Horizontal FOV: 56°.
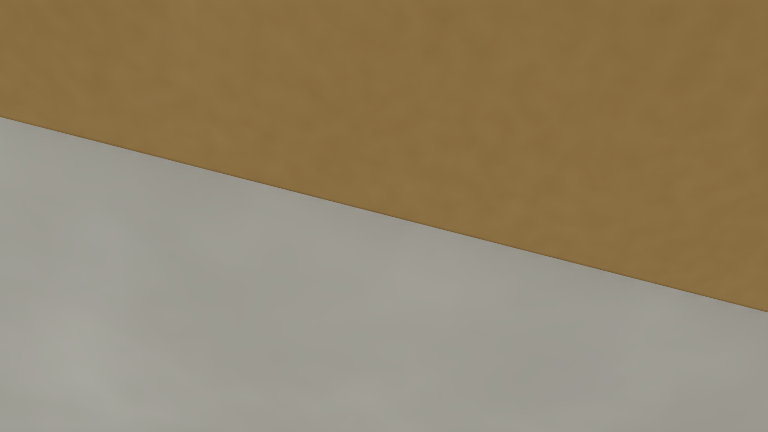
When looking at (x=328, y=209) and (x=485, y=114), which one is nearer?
(x=485, y=114)

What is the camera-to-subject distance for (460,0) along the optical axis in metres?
0.126

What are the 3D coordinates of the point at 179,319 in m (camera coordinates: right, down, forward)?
(-0.060, 0.030, 0.213)

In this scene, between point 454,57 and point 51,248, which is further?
point 51,248

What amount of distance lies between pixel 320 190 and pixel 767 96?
90 millimetres

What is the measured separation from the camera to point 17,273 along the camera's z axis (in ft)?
0.682

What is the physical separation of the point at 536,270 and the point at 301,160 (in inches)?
2.60

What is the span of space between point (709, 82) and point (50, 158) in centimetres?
14.7

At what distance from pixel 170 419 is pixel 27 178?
10.9cm

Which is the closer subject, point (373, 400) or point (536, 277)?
point (536, 277)

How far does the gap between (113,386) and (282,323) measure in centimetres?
7.6

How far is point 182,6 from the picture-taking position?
0.438 feet

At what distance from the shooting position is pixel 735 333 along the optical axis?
0.612 ft

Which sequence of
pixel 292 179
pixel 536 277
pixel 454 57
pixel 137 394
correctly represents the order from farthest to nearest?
pixel 137 394
pixel 536 277
pixel 292 179
pixel 454 57

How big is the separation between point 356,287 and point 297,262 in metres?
0.017

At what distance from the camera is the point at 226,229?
0.184 meters

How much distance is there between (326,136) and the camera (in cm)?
15.0

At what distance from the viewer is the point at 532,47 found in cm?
13.0

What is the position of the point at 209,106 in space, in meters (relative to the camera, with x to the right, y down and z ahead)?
(-0.036, -0.023, 0.148)

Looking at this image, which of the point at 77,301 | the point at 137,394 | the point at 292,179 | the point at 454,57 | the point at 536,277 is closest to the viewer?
the point at 454,57

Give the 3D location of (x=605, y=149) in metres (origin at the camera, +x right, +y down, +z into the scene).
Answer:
(0.044, -0.013, 0.143)

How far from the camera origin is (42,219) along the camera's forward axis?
0.191 meters

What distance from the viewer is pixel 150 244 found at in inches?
7.56
